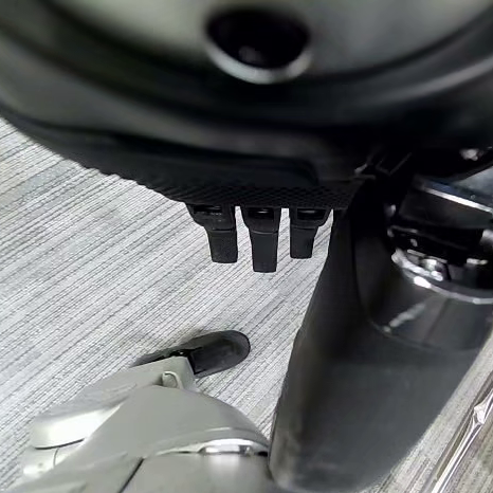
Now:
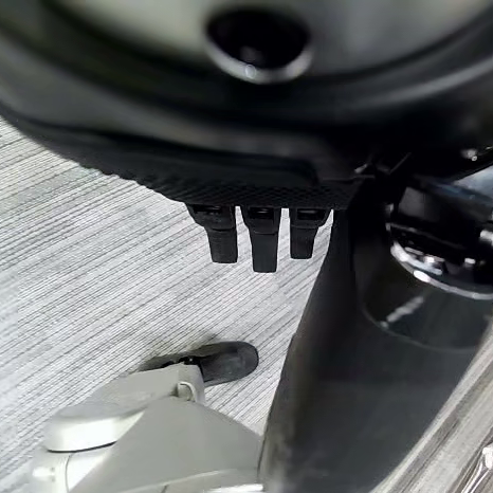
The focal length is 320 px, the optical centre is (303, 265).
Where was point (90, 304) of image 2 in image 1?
[73, 308]
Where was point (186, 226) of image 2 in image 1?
[162, 222]
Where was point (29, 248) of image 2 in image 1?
[3, 258]
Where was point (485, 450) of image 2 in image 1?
[476, 408]
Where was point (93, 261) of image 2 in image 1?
[71, 265]
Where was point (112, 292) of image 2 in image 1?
[95, 294]
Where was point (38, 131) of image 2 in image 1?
on the gripper
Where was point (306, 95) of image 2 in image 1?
on the gripper
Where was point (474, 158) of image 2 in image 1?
on the gripper
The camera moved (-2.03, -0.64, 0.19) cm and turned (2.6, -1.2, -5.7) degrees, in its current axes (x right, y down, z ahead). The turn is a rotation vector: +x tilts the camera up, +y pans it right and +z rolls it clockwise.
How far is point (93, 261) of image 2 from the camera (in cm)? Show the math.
Match in image 1: (71, 265)
Lens distortion: small
Corrected for the turn = (71, 265) rotated by (-2.6, 1.2, 5.7) degrees = (82, 257)
Disparity in x = 82 - 93 = -11 px
Pixels from centre = 82 - 303 = -221 px
Depth = (focal length × move right - pixels from centre × move ahead) / disparity = (320 × (-2.03) - (-221) × 0.19) / (-11) = (-649.6 - (-41.99)) / (-11) = -607.61 / (-11) = 55.2 cm
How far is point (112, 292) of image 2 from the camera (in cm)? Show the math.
Match in image 1: (95, 294)
Lens distortion: small
Corrected for the turn = (95, 294) rotated by (-2.6, 1.2, 5.7) degrees = (101, 288)
Disparity in x = 101 - 112 = -11 px
Pixels from centre = 101 - 303 = -202 px
Depth = (focal length × move right - pixels from centre × move ahead) / disparity = (320 × (-2.03) - (-202) × 0.19) / (-11) = (-649.6 - (-38.38)) / (-11) = -611.22 / (-11) = 55.6 cm
